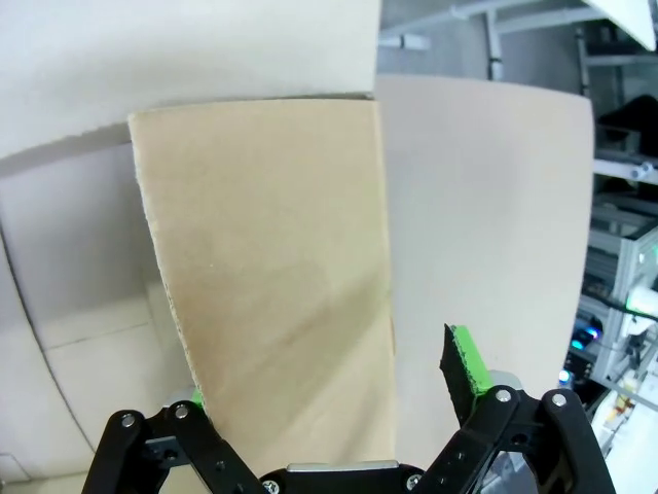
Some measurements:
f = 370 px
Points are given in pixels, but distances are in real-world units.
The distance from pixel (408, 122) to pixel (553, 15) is 50in.
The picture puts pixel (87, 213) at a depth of 8in.
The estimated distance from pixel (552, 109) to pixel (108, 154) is 18in.
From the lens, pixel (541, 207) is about 16in away.
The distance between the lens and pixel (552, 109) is 15in.
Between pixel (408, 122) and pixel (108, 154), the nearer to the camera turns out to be pixel (108, 154).
